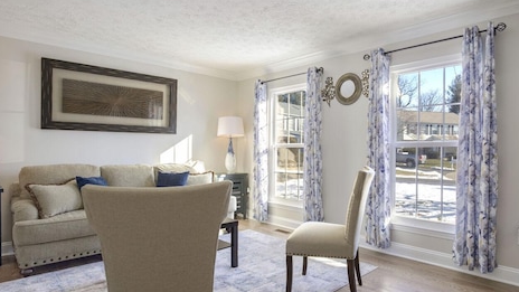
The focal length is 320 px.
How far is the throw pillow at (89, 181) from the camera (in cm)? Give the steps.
Opposite edges: (76, 183), (105, 179)
Real size ≈ 32.4 cm
Apparent size = √((105 - 76)² + (183 - 179)²) = 29 px
Distance = focal length × real size / apparent size = 320 × 32.4 / 29 = 357.5 cm
